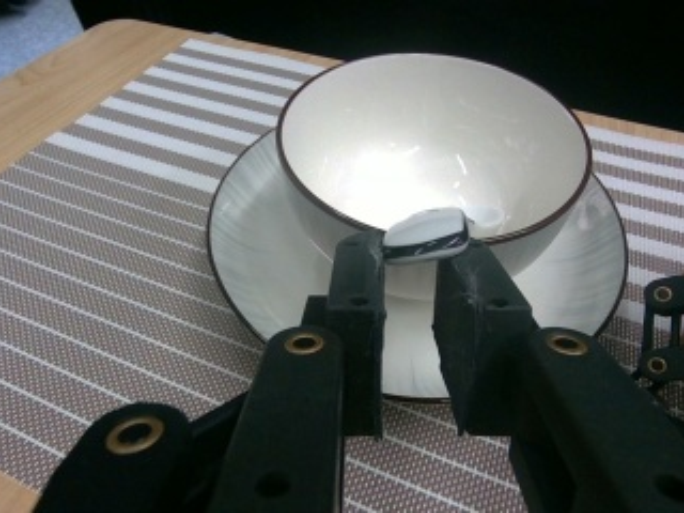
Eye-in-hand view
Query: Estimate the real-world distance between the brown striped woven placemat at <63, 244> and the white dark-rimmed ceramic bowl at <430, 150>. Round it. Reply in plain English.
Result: Roughly 19 centimeters.
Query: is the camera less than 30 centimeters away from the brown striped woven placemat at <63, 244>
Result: Yes.
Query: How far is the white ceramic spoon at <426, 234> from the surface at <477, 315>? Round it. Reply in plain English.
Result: It's about 3 centimeters.
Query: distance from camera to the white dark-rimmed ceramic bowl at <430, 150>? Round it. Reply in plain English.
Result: Roughly 21 centimeters from the viewpoint.
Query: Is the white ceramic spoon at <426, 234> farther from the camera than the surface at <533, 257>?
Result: No.
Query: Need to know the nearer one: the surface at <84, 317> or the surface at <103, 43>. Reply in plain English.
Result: Pretty sure it's the surface at <84, 317>.
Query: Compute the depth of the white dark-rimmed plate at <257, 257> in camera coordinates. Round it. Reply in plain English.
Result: Around 21 centimeters.
